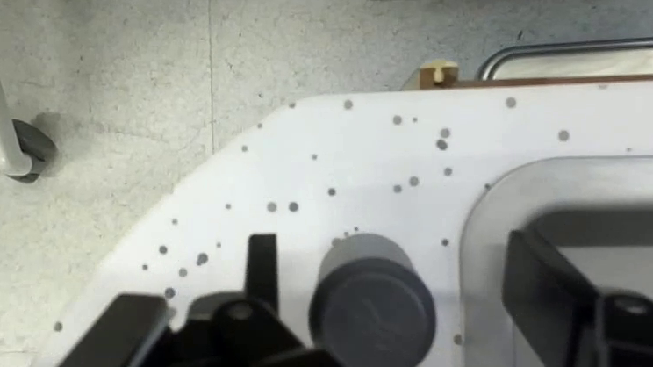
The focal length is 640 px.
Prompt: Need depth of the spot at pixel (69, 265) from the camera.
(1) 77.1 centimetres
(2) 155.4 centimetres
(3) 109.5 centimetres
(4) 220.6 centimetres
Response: 1

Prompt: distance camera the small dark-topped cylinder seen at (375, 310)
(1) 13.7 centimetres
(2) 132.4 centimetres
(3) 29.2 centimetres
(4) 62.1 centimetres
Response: 1

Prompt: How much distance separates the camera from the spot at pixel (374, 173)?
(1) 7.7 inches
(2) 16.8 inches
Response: 1

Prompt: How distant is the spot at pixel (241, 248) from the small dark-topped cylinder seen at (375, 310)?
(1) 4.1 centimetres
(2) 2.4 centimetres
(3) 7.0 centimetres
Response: 3

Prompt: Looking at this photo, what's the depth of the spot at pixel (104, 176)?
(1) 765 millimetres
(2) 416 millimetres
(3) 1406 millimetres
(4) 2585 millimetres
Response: 1

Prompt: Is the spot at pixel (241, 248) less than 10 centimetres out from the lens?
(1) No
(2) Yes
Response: 1

